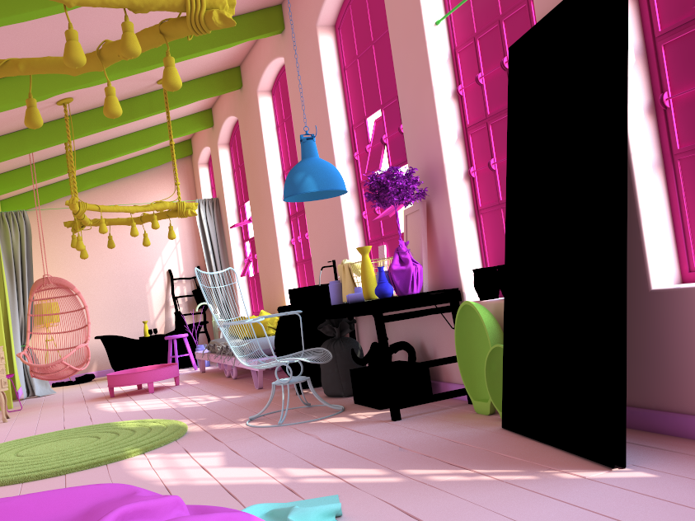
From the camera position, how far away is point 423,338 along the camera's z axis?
5.81 metres

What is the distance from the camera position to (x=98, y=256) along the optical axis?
13076 millimetres

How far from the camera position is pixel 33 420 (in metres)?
7.75

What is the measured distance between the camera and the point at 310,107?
24.9 feet

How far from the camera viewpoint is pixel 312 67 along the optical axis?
7413 mm

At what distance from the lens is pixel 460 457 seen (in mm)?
3621

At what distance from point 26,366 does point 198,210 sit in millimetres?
3496

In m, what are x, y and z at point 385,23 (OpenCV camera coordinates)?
(0.33, -2.03, 6.28)

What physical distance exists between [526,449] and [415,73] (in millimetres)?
2993

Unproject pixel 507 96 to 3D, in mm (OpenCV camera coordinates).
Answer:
(1046, -1075, 4782)

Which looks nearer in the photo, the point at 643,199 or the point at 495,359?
the point at 643,199

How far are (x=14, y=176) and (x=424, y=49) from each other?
763 centimetres

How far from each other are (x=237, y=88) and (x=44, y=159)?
10.5ft

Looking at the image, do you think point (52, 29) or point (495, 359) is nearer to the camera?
point (495, 359)

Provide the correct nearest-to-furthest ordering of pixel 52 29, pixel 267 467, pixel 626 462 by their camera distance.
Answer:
pixel 626 462 < pixel 267 467 < pixel 52 29

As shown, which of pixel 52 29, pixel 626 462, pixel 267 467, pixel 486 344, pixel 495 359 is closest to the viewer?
pixel 626 462

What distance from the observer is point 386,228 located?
22.1ft

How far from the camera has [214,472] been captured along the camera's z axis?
4.07 metres

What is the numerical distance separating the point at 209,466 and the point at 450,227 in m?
2.31

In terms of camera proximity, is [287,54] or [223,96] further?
[223,96]

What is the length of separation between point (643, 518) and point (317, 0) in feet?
19.2

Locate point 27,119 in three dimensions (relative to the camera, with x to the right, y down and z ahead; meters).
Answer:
(-1.83, -0.81, 4.18)

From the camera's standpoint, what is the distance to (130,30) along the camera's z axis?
355 centimetres
